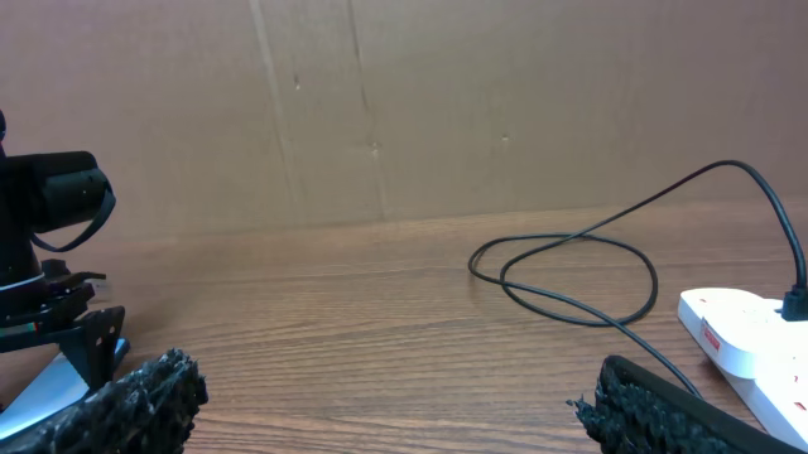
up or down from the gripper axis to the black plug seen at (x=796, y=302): down
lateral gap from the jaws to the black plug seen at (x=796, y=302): right 10 inches
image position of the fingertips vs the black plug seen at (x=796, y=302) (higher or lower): lower
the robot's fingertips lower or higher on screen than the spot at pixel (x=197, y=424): higher
